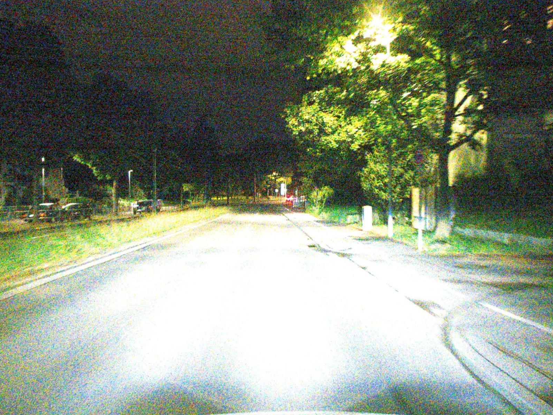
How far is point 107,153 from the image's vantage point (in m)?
53.4

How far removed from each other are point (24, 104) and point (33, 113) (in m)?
0.69

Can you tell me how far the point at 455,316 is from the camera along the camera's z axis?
24.6ft

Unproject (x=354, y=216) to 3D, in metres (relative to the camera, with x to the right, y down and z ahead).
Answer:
(4.97, 0.52, 35.79)

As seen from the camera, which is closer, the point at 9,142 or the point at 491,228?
the point at 491,228

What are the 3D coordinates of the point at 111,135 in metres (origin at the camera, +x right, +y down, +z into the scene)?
(-15.47, -6.41, 52.59)

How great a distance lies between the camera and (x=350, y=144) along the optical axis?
27.5 m

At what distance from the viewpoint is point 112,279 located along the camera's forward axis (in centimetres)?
1082

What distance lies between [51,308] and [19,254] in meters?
4.82

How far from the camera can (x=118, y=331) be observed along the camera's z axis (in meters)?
6.53

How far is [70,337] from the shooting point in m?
6.29

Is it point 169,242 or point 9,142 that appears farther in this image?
point 9,142

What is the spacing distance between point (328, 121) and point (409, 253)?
12.5 metres

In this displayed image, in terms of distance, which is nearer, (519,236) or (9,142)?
(519,236)

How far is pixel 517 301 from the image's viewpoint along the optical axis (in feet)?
27.7

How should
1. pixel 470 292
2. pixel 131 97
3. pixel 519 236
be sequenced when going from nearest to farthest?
pixel 470 292 → pixel 519 236 → pixel 131 97

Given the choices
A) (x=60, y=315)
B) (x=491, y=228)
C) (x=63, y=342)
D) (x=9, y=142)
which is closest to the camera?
(x=63, y=342)

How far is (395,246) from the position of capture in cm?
1774

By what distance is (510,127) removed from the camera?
22748 millimetres

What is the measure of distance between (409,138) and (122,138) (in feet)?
132

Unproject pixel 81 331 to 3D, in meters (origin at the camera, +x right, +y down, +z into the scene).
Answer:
(-2.27, 1.38, 6.57)

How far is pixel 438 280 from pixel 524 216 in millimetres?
7771

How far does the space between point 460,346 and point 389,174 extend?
69.2ft
